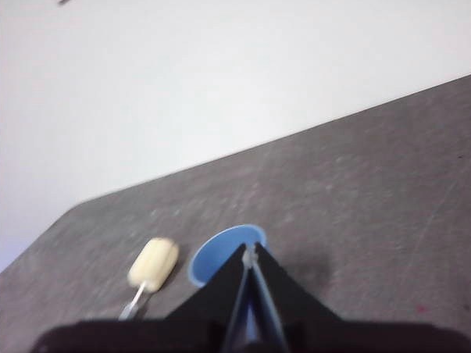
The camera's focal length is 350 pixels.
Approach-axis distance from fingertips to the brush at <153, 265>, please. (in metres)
Around 0.318 m to go.
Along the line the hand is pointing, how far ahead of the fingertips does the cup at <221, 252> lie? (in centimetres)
About 21.2 cm, forward only.
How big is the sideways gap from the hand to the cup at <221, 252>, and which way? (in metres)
0.031 m left.
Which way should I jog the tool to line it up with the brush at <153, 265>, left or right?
Left, I think.
